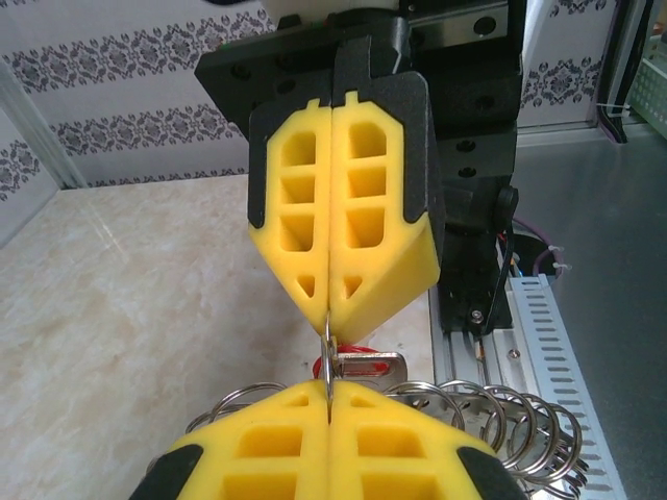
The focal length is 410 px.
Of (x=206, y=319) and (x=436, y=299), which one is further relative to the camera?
(x=206, y=319)

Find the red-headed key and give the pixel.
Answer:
[365, 363]

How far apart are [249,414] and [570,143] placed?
0.708 m

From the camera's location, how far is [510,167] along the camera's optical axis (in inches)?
6.02

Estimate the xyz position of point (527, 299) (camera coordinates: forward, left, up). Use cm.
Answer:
(43.6, -21.5, -4.9)

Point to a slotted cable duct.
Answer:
(542,344)

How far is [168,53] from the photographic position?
675 mm

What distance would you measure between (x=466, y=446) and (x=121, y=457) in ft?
1.376

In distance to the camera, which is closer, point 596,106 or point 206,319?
point 206,319

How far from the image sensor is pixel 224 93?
142mm

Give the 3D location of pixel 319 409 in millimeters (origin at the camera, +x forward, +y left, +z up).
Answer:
(77, 1, -29)

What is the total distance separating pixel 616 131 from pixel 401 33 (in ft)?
2.164

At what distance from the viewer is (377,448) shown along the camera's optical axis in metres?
0.074

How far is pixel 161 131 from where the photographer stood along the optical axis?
0.780 metres

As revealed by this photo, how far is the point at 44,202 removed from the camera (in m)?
0.798

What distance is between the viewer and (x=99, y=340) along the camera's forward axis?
19.68 inches

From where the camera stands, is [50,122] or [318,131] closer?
[318,131]

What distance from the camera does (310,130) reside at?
0.115 m

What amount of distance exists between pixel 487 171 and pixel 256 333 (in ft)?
1.186
